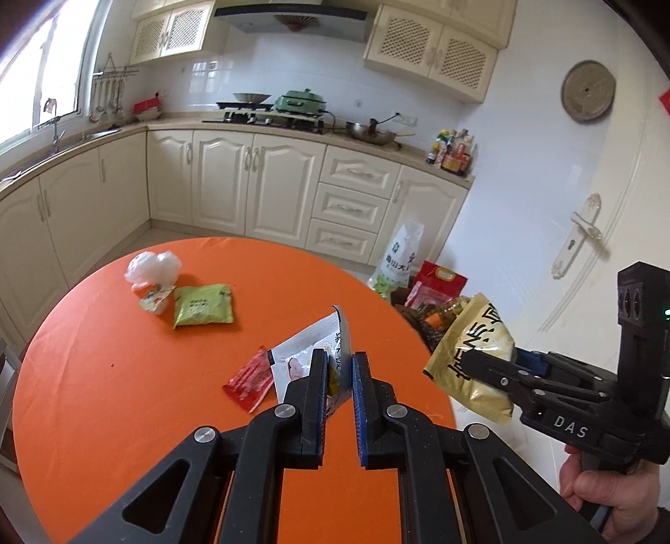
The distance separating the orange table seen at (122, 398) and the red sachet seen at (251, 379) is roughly 15 cm.
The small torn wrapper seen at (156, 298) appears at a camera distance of 30 cm.
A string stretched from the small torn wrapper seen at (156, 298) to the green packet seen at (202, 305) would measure 7 cm.
